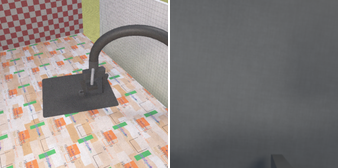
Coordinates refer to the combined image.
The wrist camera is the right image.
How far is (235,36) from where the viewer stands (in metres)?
0.094

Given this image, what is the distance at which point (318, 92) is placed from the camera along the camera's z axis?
0.104 metres

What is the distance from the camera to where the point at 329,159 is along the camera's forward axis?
110 millimetres

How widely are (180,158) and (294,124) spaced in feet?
0.219

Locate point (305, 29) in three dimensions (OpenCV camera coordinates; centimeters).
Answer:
(2.8, -3.0, 9.7)

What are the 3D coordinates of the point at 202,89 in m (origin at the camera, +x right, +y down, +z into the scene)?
(-0.028, 0.003, 0.096)

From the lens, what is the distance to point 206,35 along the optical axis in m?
0.092

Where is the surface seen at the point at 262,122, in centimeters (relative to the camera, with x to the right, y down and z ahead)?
(0.4, 2.2, 10.3)

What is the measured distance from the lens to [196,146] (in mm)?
100

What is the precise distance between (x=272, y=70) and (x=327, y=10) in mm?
44

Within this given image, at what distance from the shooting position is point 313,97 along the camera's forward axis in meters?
0.104

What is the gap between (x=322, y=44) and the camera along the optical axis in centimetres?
10.0

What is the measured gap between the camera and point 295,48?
98 millimetres

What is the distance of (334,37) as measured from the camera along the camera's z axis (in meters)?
0.100
